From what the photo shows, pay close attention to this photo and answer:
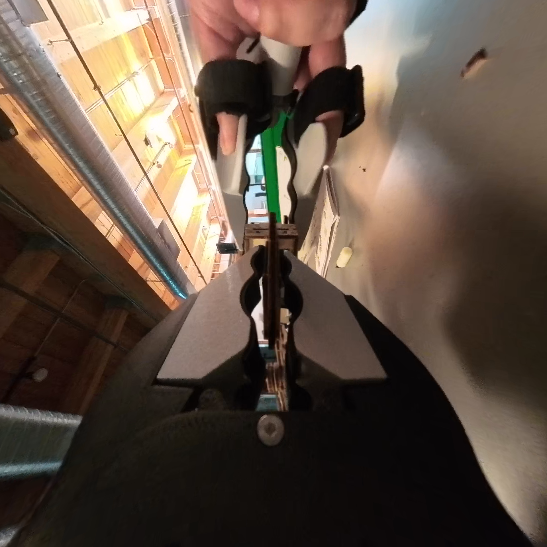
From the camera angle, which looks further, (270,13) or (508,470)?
(270,13)

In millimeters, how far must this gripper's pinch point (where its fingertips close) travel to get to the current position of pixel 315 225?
210

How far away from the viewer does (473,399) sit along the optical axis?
0.239 ft

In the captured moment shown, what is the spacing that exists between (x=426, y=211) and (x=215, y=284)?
0.307 feet

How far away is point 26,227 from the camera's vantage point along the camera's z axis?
232.5 centimetres

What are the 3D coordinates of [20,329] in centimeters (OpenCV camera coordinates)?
(-255.4, 56.7, 231.3)

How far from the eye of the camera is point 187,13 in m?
4.28

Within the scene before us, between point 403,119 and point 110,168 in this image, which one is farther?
point 110,168

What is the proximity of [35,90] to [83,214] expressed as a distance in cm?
105.3

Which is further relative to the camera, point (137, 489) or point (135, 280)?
point (135, 280)

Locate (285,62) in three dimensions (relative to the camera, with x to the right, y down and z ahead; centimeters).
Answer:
(0.7, -11.5, 12.5)

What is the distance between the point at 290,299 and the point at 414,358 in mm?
51

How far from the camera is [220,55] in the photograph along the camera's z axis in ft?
0.39

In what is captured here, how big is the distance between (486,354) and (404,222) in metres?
0.07

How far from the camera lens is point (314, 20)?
10.0 centimetres

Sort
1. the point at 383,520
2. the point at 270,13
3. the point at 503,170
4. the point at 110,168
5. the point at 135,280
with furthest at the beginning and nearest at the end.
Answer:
the point at 135,280 > the point at 110,168 > the point at 270,13 > the point at 503,170 > the point at 383,520

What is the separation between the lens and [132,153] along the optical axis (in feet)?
11.71

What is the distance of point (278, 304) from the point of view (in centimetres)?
12.1

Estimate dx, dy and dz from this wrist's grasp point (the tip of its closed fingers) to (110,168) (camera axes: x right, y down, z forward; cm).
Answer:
(-172.0, -109.9, 227.7)

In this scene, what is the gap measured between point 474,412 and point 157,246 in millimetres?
3671

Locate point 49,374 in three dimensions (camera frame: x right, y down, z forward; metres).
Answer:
(-2.515, 1.135, 2.572)

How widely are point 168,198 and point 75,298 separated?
109.81 inches

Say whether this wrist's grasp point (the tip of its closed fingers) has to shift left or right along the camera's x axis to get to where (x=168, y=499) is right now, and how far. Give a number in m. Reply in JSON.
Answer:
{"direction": "left", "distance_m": 0.019}

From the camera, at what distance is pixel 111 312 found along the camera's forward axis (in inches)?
131.19

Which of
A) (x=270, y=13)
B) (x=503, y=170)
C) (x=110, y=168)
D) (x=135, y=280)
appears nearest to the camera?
(x=503, y=170)

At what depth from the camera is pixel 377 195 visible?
14.4 centimetres

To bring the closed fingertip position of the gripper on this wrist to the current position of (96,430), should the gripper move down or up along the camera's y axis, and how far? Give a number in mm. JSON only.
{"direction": "down", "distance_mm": 52}
